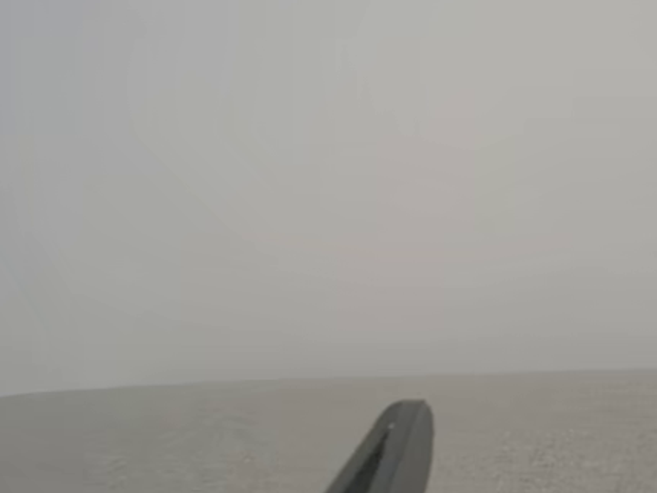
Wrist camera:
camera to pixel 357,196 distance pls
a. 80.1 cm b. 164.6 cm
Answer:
a.
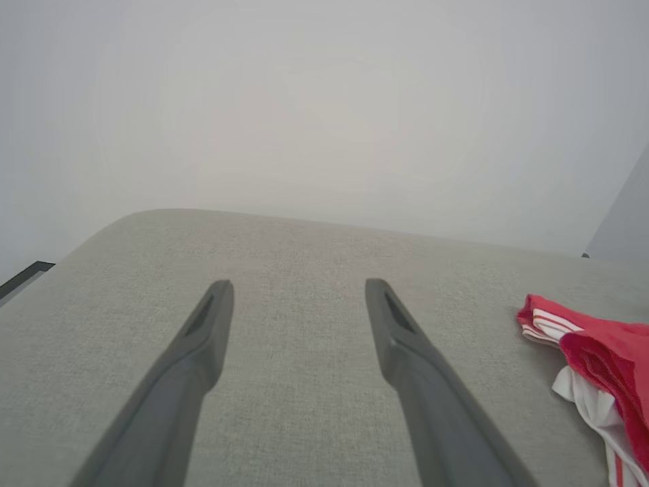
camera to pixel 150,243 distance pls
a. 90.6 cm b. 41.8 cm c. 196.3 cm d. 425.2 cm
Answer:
b.
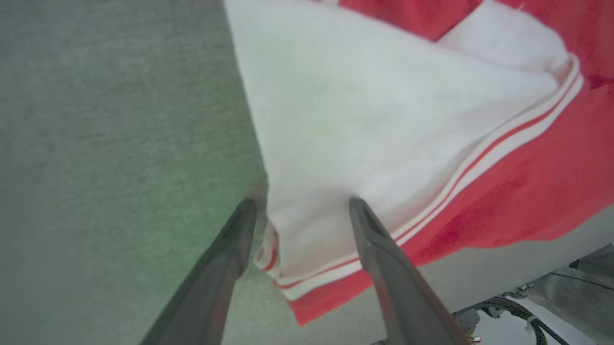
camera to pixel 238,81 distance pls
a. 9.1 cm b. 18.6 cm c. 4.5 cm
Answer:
a.
